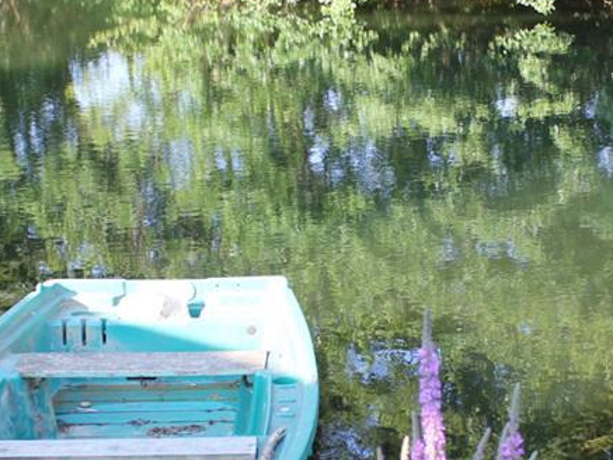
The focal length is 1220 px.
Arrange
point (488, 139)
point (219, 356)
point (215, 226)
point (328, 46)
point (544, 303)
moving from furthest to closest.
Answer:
point (328, 46), point (488, 139), point (215, 226), point (544, 303), point (219, 356)

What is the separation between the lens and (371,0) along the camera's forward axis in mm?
24137

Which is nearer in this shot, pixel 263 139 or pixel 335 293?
pixel 335 293

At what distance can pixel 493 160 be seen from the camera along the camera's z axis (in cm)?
1175

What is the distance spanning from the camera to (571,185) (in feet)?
35.4

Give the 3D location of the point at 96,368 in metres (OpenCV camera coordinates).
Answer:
(-0.94, 0.62, 5.53)

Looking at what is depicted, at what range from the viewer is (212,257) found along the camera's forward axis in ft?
30.0

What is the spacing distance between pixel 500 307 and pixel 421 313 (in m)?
0.52

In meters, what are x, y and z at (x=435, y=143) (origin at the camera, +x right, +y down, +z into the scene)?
(1.33, -0.89, 12.49)

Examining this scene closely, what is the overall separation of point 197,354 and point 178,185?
5.62 m

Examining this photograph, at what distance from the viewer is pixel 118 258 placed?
916cm

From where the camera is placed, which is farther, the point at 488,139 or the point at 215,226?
the point at 488,139

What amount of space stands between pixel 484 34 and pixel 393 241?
11052 millimetres

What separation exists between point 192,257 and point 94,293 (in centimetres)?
266

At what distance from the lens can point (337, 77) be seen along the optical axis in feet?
53.1

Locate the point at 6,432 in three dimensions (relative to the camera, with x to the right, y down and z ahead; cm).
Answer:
(-127, 86, 524)

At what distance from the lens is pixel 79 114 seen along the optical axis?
14.4 metres

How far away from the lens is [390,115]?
13.9m

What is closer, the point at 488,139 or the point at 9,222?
the point at 9,222

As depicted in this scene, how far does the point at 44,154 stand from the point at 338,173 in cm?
313

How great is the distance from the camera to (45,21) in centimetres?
2269

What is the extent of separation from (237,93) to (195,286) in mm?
9094

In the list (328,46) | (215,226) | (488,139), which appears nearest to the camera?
(215,226)
